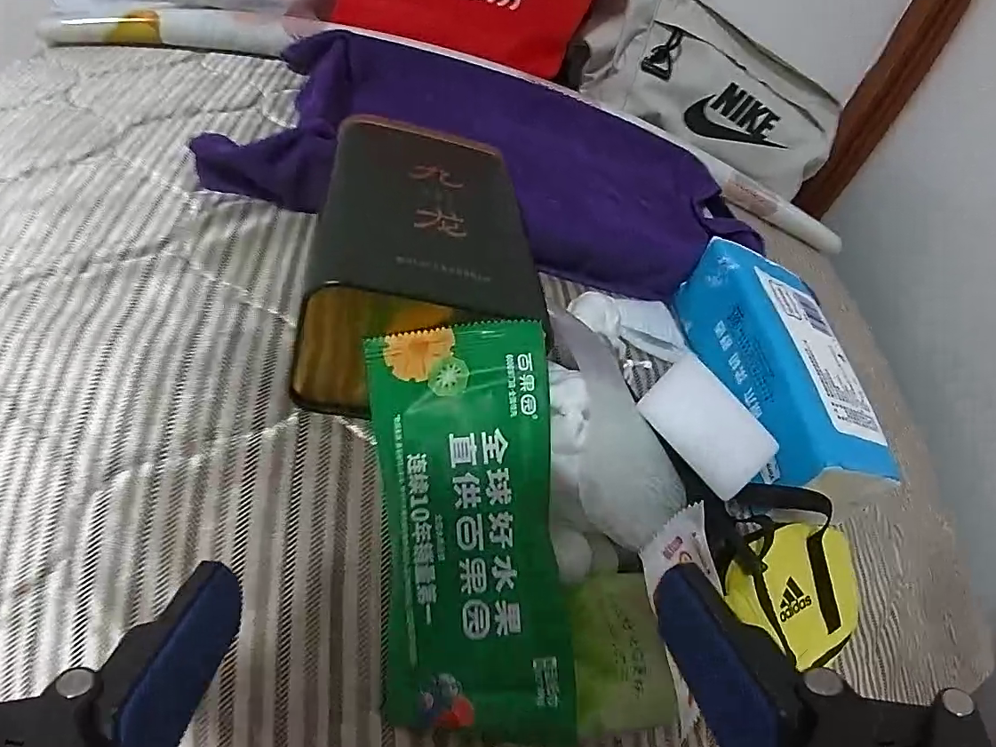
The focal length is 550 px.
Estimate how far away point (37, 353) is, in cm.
16.6
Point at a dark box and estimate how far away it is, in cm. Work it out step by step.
Location: (422, 242)
Opposite edges: (310, 258), (543, 297)
Span in pixels = sqrt((543 - 310)**2 + (297 - 258)**2) = 236 px
True span ~ 7.5 cm
Depth = focal length * true span / span in pixels = 550 * 7.5 / 236 = 17.5 cm
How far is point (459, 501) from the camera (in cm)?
15.2
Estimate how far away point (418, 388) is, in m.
0.161
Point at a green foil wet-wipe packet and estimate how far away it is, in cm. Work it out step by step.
Location: (476, 636)
Opposite edges: (390, 542), (548, 534)
Span in pixels = sqrt((548 - 390)**2 + (542 - 534)**2) = 158 px
True span ~ 4.5 cm
Depth = focal length * true span / span in pixels = 550 * 4.5 / 158 = 15.7 cm
